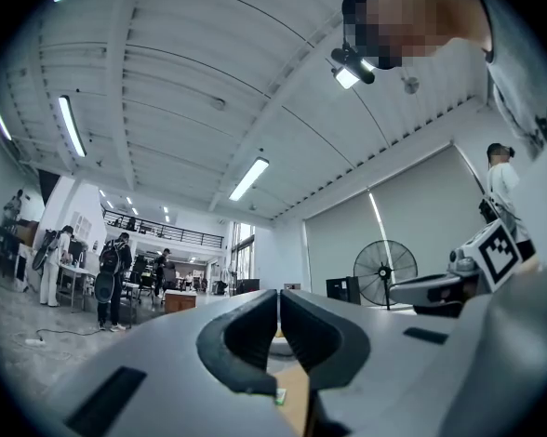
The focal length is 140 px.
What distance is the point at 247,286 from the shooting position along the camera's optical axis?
3567 mm

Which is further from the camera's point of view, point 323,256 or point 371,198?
point 323,256

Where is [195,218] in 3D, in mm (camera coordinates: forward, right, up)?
(5868, -3515, -17)

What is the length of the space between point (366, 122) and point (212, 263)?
718.6cm

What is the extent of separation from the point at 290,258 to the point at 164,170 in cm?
341.6

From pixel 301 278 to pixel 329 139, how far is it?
2801 millimetres

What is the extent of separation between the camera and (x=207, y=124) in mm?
1569

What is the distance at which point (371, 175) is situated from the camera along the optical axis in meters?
2.131

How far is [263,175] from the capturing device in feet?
8.397

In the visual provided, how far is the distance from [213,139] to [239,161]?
508 millimetres

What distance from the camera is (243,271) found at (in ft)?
18.826

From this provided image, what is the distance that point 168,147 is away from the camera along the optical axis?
180.7 centimetres

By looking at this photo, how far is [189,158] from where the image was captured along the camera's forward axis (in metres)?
2.070

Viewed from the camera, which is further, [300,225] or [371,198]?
[300,225]

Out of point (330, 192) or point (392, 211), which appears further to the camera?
point (330, 192)

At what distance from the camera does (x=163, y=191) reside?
9.094ft

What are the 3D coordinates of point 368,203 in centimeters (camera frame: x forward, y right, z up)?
(233.9, 181.3, 29.7)

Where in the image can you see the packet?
(278, 396)
